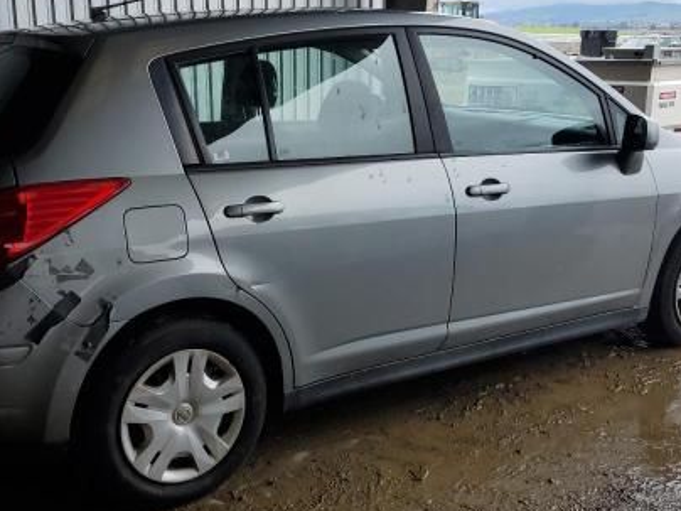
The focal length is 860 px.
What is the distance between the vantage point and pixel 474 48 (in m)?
3.74

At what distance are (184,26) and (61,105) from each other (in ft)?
1.86

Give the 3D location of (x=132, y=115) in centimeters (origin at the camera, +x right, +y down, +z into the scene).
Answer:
(-68, -46, 279)

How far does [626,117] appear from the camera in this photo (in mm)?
4052

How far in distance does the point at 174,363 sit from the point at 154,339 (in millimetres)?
132

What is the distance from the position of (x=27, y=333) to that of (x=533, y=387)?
8.02ft

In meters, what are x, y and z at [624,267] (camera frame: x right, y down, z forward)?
(1.32, 0.05, 4.11)

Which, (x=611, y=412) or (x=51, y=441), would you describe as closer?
(x=51, y=441)

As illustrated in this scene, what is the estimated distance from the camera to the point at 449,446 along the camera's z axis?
3.53 meters

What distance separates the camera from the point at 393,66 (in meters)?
3.43

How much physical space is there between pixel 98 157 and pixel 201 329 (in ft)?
2.18

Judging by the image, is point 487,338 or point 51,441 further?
point 487,338

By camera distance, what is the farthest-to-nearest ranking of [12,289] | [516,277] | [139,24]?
[516,277]
[139,24]
[12,289]

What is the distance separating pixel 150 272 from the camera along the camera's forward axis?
107 inches

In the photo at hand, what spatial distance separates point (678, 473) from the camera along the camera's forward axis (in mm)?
3354

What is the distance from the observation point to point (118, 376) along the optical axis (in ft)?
8.96

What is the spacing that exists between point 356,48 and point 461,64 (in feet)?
1.71

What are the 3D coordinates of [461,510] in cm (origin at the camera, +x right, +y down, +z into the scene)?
(42, 89, 305)

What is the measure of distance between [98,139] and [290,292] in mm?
855

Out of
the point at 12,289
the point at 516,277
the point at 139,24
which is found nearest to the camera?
the point at 12,289

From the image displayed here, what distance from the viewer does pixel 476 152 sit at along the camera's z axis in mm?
3567

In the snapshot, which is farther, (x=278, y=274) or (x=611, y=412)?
(x=611, y=412)

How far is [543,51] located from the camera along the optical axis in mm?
3885
